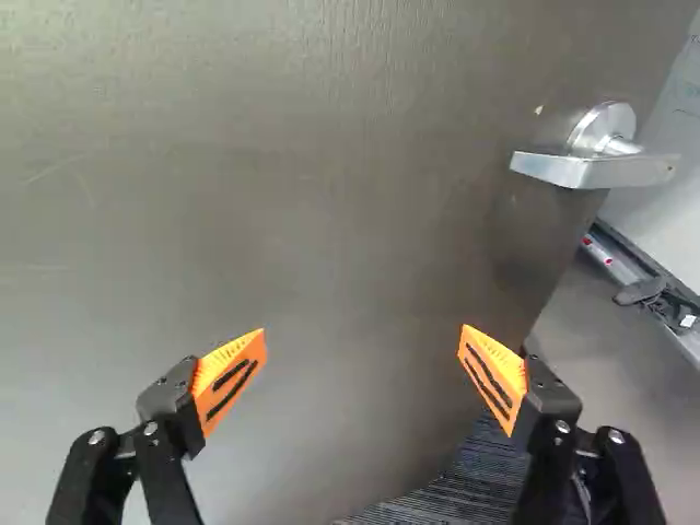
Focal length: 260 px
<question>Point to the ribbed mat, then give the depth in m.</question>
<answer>column 466, row 491, 0.825m</answer>
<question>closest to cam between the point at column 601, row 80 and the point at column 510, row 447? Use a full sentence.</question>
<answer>Out of the point at column 601, row 80 and the point at column 510, row 447, closest to the camera is the point at column 601, row 80.</answer>
